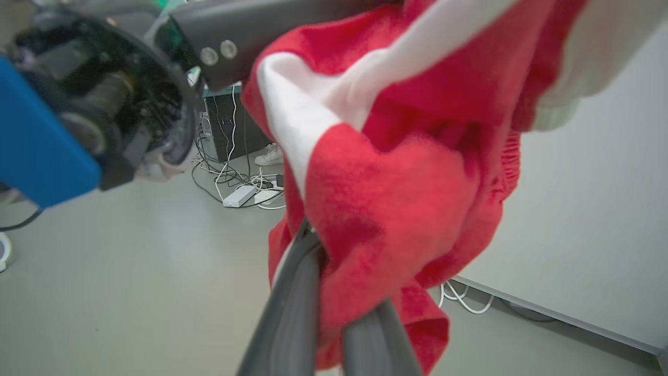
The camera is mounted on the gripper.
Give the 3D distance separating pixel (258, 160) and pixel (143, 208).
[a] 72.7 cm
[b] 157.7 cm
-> [a] 72.7 cm
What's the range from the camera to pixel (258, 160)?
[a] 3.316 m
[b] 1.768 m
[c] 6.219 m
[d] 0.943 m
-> [b] 1.768 m
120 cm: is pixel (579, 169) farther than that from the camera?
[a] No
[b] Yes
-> [a] No
